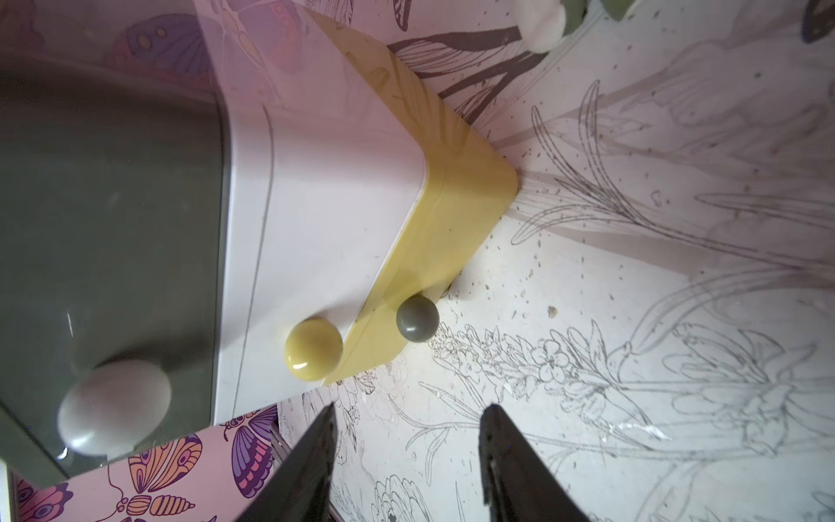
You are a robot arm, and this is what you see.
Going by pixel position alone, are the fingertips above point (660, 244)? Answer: no
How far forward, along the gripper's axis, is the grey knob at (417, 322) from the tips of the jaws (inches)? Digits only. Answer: 3.3
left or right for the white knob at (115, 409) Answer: left
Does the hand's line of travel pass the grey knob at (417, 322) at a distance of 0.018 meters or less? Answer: no
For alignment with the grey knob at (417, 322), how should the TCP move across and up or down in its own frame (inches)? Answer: right: 0.1 and down: 1.1
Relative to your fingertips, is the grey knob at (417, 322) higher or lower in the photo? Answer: higher
